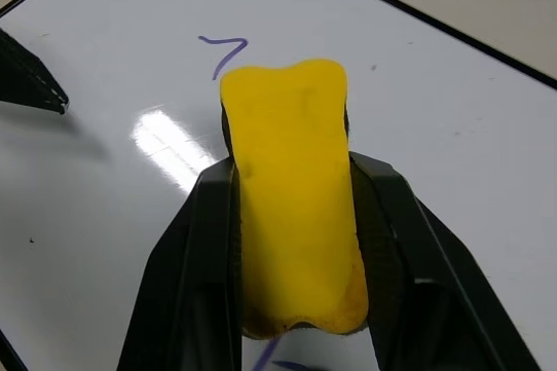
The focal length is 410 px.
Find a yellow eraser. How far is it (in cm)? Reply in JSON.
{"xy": [302, 262], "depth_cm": 8.7}
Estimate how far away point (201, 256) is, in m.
0.065
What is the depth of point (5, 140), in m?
0.160
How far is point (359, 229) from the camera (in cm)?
8.6
